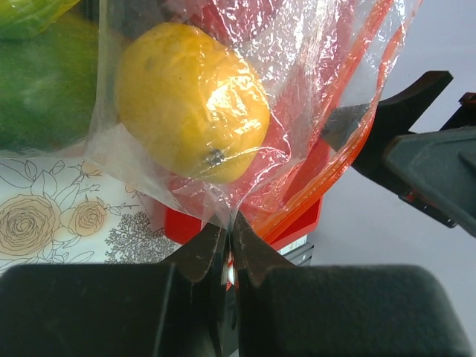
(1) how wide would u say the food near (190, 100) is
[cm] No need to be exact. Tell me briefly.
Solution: 6 cm wide.
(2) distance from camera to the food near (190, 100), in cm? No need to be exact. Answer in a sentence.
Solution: The food near (190, 100) sits about 10 cm away.
